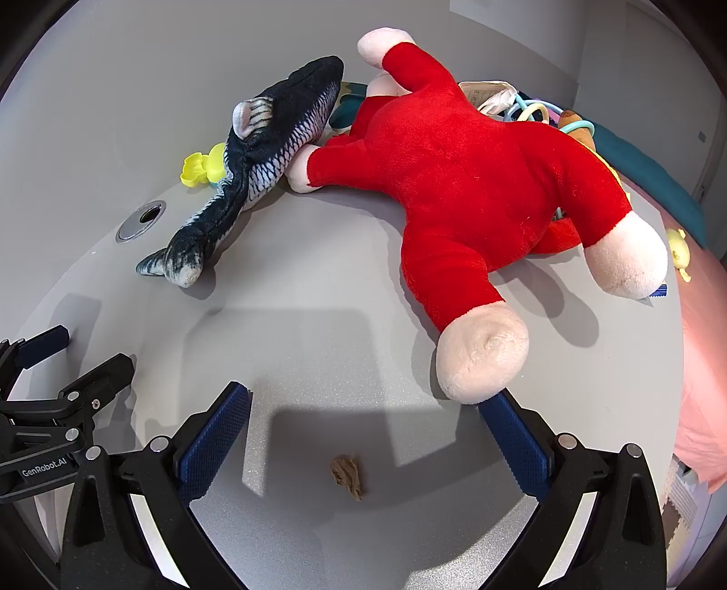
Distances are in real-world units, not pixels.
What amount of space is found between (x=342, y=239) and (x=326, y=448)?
130 millimetres

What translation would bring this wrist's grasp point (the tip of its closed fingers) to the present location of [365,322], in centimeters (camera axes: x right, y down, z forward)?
(0.1, -2.7, 2.1)

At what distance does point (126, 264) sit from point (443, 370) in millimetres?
260

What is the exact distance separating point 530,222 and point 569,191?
3.2 centimetres

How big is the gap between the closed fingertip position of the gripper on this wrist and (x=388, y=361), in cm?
1.7

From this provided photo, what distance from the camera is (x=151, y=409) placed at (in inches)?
4.59

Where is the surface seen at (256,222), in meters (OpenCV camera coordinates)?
(-0.082, -0.064, 0.198)

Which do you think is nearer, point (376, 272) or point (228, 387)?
point (228, 387)

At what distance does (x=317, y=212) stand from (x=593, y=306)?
0.696ft

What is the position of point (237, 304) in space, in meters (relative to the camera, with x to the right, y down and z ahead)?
(-0.076, 0.000, 0.157)

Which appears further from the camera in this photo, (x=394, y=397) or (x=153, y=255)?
(x=153, y=255)

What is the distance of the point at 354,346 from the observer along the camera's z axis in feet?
0.467

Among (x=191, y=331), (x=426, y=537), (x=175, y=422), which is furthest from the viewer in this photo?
(x=191, y=331)

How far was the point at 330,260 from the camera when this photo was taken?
174mm

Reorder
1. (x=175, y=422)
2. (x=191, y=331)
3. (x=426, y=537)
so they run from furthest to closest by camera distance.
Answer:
(x=191, y=331)
(x=175, y=422)
(x=426, y=537)

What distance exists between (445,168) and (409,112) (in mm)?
43

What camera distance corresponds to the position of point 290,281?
165mm

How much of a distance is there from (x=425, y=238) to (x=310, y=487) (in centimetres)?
13.6

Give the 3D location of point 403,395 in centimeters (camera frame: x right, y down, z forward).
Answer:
(1.9, 4.3, 12.8)

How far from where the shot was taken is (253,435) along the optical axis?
0.115m

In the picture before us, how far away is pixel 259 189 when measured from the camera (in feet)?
0.586

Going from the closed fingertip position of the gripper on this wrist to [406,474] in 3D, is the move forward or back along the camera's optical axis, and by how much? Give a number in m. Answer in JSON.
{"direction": "back", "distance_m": 0.024}

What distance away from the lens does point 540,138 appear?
101 mm

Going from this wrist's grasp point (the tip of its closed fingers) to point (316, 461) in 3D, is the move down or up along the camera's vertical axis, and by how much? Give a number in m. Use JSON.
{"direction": "down", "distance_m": 0.033}

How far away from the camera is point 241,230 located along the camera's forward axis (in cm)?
19.4

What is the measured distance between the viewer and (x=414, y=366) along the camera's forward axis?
13.6cm

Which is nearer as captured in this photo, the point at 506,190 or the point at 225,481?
the point at 225,481
